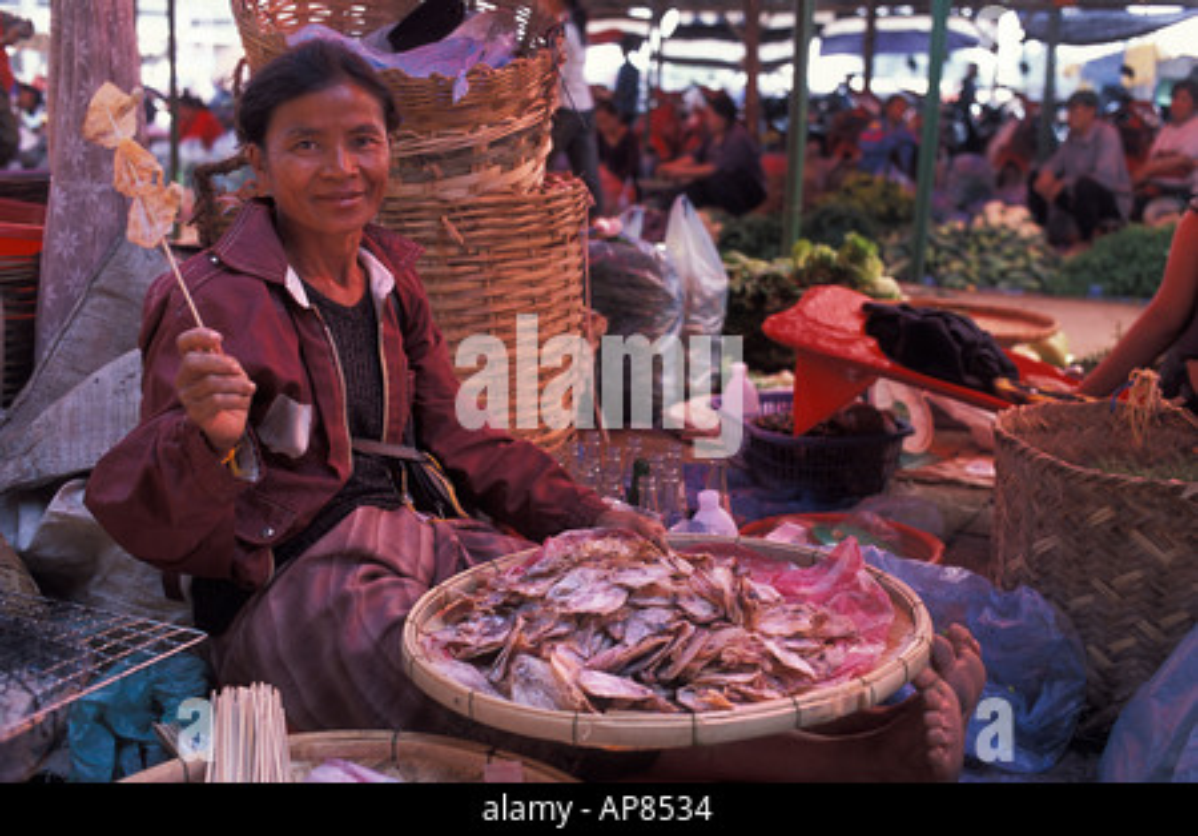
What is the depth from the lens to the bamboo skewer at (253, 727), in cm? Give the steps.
Edge pixels: (253, 683), (253, 782)
Physical size across the view ~ 15.6 cm
Apparent size = 782 - 683 = 99 px
Focal length ~ 1120 px
Distance from the camera = focal length * physical size / apparent size = 1120 * 15.6 / 99 = 176.5 cm
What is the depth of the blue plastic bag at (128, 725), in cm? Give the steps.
Edge pixels: (67, 750), (209, 687)
Physical size across the view ~ 31.7 cm
Apparent size = sqrt((209 - 67)**2 + (750 - 687)**2) = 155 px
Distance from the camera = focal length * physical size / apparent size = 1120 * 31.7 / 155 = 229.1 cm
